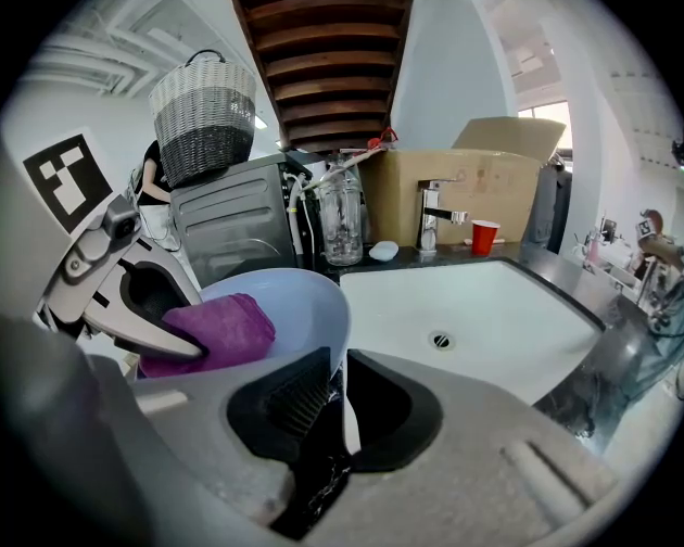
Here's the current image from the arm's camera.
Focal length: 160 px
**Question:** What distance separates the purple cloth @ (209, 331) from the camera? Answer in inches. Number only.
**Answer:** 4.2

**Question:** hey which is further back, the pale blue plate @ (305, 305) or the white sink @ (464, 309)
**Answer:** white sink

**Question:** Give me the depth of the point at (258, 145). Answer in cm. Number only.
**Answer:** 251.9

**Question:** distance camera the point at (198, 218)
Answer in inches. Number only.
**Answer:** 19.2

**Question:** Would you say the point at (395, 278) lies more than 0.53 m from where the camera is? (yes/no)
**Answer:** No.

